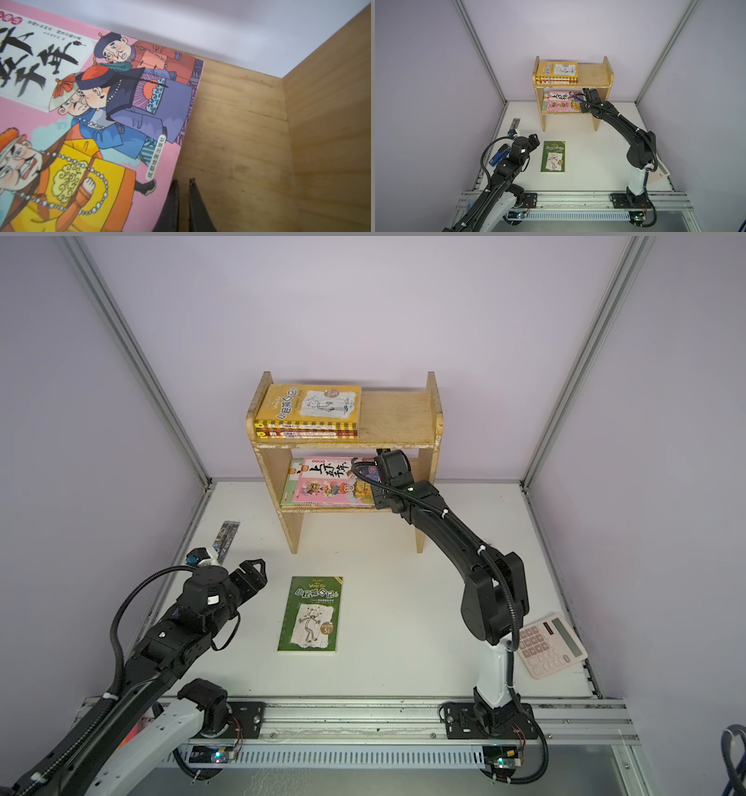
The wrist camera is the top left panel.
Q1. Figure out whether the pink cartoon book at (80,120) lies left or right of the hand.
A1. left

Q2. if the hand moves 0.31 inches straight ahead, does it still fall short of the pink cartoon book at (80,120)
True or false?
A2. True.

